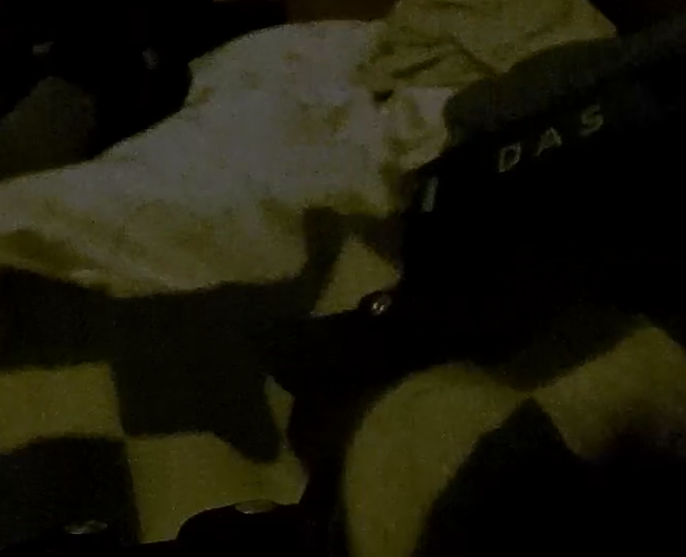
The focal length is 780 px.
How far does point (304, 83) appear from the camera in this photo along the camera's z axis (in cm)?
83.8

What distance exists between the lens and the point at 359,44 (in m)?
0.95

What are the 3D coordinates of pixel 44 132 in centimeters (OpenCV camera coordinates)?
(-26.8, -13.0, 66.6)

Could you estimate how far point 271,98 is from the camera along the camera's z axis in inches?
30.61

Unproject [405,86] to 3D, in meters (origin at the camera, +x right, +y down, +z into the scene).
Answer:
(0.063, -0.197, 0.796)

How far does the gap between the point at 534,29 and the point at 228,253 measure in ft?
1.79

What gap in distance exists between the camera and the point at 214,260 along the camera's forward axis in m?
0.38

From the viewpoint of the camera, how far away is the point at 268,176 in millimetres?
447

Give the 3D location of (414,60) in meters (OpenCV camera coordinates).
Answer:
(0.075, -0.233, 0.823)

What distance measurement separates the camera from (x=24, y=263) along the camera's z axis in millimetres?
359

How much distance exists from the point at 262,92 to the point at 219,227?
1.386ft

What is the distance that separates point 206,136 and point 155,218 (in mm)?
296

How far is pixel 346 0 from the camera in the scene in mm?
1789

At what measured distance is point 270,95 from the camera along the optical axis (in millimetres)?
778

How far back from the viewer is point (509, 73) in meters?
0.40
